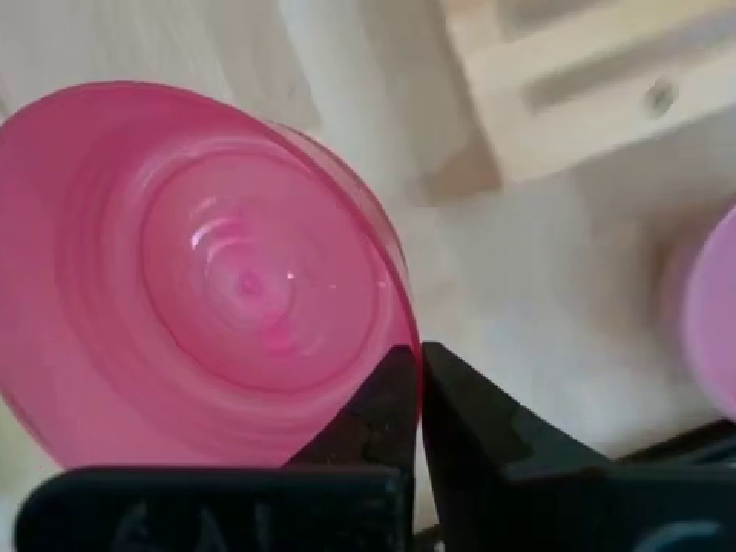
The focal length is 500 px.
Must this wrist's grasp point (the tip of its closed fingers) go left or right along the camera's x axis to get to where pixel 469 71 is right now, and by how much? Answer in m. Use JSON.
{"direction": "right", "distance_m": 0.022}

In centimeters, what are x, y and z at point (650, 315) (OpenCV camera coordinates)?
(18.9, 2.6, 33.2)

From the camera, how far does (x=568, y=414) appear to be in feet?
1.114

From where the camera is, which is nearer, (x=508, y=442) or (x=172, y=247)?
(x=508, y=442)

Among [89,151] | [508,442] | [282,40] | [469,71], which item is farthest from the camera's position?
[282,40]

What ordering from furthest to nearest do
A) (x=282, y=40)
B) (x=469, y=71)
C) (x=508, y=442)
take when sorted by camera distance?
(x=282, y=40), (x=469, y=71), (x=508, y=442)

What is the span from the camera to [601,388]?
33.7 centimetres

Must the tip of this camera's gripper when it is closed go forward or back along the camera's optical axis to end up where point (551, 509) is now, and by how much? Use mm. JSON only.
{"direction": "back", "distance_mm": 64}

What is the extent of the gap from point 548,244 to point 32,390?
291 millimetres

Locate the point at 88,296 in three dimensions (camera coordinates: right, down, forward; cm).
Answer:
(-7.6, 0.6, 13.3)

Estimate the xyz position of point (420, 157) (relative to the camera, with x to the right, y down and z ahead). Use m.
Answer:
(0.034, -0.076, 0.319)

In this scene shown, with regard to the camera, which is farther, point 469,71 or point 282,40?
point 282,40

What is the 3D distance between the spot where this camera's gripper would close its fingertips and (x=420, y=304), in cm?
22.2

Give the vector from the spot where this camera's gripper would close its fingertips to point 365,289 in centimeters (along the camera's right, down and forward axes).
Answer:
(-1.0, -1.5, 2.2)

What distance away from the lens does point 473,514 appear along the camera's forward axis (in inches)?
2.61

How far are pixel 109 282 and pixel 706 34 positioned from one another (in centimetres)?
19.1

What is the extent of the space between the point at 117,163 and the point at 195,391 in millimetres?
65

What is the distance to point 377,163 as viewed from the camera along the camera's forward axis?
1.046 feet

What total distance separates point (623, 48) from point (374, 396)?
13.9 cm

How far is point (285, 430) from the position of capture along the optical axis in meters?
0.138

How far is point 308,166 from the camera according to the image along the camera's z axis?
0.127 metres

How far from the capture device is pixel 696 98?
155mm

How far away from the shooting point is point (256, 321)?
0.452 feet

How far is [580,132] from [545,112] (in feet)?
0.042

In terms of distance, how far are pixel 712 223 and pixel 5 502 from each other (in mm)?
498

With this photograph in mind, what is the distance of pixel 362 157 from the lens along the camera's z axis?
1.044 feet

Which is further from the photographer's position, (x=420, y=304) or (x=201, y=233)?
(x=420, y=304)
